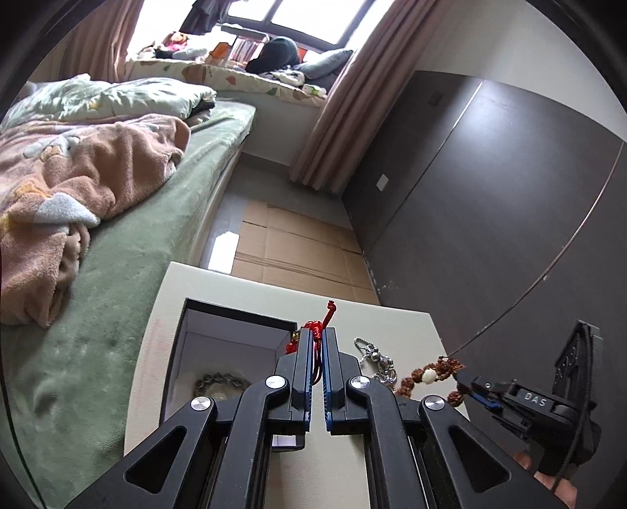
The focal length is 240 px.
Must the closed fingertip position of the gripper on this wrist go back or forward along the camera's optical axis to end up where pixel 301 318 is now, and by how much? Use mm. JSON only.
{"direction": "forward", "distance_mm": 167}

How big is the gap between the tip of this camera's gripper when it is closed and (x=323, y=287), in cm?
89.6

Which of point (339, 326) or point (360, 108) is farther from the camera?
point (360, 108)

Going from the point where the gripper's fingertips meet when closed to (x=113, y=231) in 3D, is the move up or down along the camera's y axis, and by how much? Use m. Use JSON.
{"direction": "up", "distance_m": 0.090}

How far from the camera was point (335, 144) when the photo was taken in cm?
137.1

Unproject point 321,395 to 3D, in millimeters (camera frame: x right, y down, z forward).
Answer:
(6, 132, 235)

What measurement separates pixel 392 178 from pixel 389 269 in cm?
52.4

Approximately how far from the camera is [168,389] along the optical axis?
0.131m

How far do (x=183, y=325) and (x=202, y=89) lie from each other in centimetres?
87.2

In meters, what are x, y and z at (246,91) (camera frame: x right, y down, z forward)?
(-0.434, -1.144, 1.159)

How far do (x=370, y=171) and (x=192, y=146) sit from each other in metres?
1.213

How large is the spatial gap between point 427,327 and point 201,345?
0.357m

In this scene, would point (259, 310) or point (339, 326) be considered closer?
point (259, 310)

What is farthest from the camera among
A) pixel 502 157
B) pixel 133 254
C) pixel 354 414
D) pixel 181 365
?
pixel 502 157

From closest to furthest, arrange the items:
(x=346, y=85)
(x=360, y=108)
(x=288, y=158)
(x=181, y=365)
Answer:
(x=181, y=365) < (x=346, y=85) < (x=360, y=108) < (x=288, y=158)

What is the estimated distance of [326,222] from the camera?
1432 mm

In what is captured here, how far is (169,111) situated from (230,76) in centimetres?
98.8

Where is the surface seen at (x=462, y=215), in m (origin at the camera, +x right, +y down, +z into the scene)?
(0.539, -0.209, 0.753)

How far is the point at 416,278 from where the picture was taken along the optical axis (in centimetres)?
92.3

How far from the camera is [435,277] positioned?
0.826 m

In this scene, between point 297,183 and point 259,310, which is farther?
point 297,183

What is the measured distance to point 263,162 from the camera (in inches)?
60.60

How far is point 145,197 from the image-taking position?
308 millimetres

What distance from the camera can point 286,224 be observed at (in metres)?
1.244

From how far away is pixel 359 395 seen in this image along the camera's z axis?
0.235ft

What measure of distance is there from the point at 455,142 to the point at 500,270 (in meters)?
0.602

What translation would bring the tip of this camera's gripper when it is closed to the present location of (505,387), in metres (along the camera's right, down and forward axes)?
(0.167, 0.067, 0.014)
